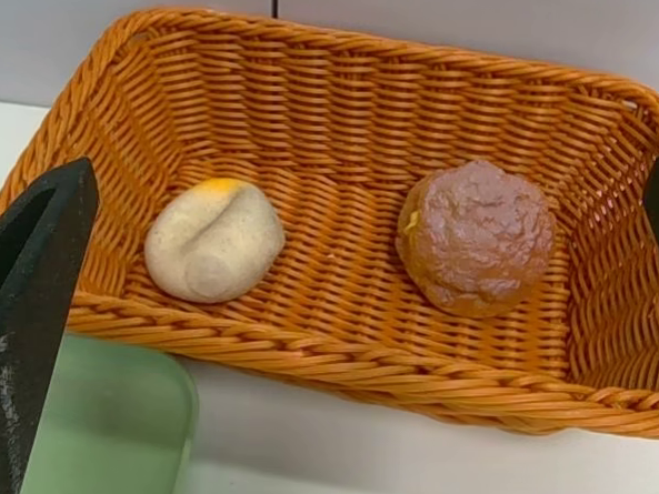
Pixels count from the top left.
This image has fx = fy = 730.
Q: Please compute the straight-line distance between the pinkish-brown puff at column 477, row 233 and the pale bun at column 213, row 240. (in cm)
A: about 12 cm
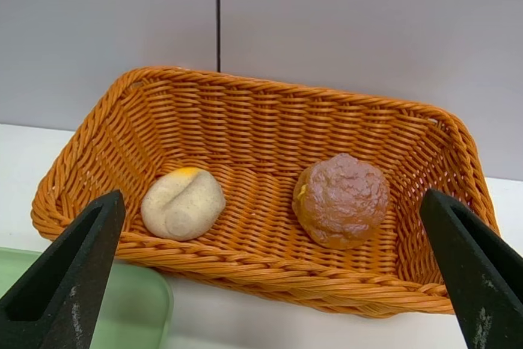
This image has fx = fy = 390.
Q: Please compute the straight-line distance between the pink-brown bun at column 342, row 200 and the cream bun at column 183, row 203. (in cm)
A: about 12 cm
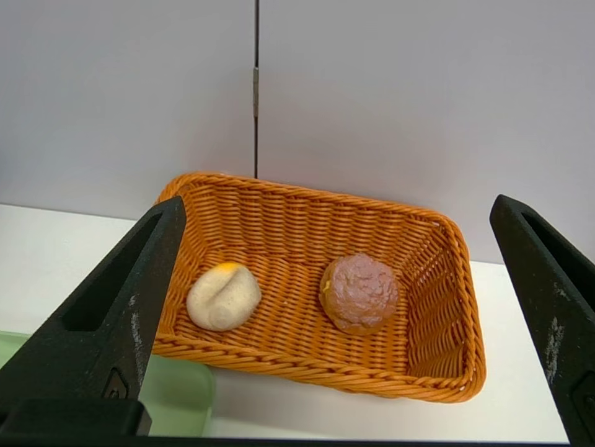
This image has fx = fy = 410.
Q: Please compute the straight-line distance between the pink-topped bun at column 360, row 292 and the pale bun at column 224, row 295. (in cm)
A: about 12 cm
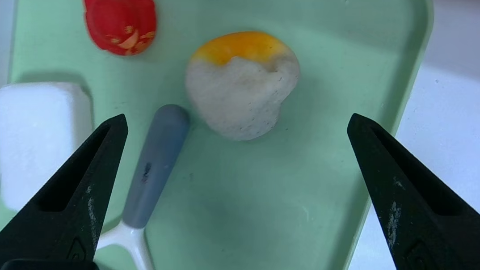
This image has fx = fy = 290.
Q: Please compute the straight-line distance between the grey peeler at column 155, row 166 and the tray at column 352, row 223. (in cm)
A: about 13 cm
